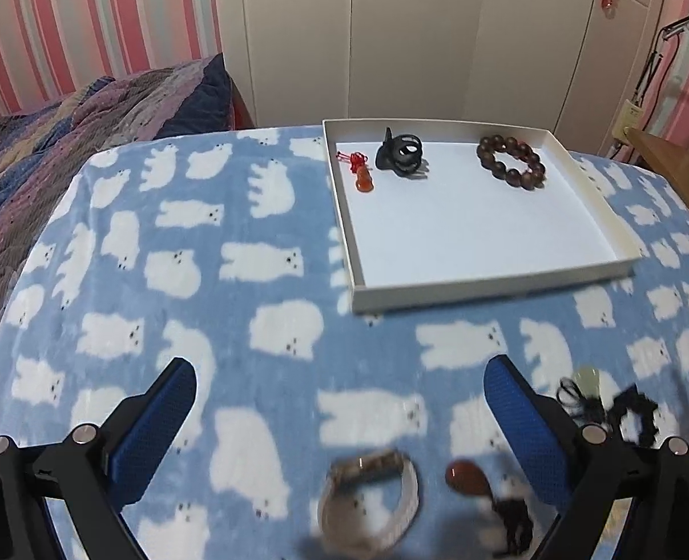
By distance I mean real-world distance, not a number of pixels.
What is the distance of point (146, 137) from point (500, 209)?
86.5 centimetres

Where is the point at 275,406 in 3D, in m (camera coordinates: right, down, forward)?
(-0.048, 0.089, 0.234)

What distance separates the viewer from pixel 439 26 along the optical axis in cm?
83.6

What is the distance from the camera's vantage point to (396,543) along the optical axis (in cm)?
18.2

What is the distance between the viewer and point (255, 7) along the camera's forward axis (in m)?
0.77

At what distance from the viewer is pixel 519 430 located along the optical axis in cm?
8.5

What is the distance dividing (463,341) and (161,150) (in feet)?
1.37

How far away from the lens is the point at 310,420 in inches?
9.06

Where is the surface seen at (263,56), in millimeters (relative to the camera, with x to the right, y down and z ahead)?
(-247, -683, 905)

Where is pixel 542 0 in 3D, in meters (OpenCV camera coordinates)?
(0.627, -0.862, 0.706)

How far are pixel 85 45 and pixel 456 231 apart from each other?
2021 millimetres

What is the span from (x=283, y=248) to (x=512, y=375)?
0.25 m

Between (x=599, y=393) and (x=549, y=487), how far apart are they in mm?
251

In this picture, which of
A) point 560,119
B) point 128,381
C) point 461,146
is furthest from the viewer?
point 560,119

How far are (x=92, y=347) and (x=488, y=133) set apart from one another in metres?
0.51

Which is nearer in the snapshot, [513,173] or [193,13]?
[513,173]

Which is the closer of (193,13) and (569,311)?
(569,311)

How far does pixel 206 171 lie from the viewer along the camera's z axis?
0.37 meters

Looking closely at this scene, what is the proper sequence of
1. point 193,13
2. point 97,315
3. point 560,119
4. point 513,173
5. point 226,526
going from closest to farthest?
1. point 226,526
2. point 97,315
3. point 513,173
4. point 560,119
5. point 193,13

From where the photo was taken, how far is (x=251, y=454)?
0.700ft

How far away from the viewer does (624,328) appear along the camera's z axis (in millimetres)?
277

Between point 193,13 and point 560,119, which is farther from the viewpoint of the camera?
point 193,13

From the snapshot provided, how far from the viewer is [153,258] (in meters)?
0.30
